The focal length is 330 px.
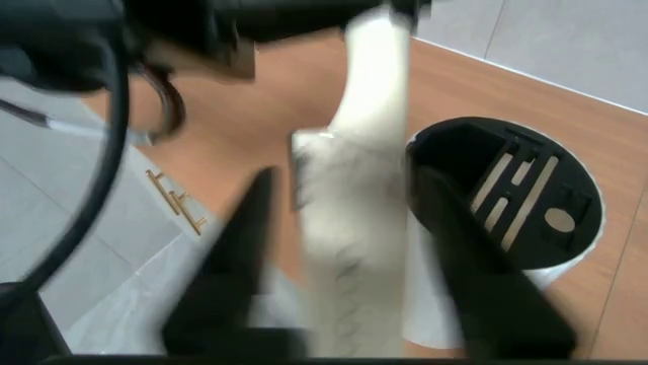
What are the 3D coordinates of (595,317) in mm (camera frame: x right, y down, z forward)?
(280, 140, 336)

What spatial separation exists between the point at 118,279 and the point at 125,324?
0.539ft

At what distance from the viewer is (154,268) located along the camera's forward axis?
1.216 m

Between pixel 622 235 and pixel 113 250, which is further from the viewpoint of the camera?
pixel 113 250

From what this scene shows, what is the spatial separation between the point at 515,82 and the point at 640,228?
31.3 cm

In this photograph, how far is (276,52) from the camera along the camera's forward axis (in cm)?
73.5

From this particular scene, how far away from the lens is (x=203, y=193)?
1.597 ft

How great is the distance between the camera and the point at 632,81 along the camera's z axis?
508 millimetres

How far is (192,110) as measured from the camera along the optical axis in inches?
24.50

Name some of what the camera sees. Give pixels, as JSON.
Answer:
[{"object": "drawer handle", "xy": [167, 198]}, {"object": "holder", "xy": [552, 279]}]

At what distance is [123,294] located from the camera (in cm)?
118.6

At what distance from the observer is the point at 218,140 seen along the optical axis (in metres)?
0.562

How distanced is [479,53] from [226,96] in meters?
0.500

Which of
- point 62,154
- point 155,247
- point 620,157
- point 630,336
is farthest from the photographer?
point 155,247

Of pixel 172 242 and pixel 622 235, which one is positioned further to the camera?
pixel 172 242

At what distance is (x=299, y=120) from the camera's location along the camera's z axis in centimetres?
57.5

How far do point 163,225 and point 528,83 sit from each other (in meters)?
1.146

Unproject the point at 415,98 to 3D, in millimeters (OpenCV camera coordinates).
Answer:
(162, -145, 580)
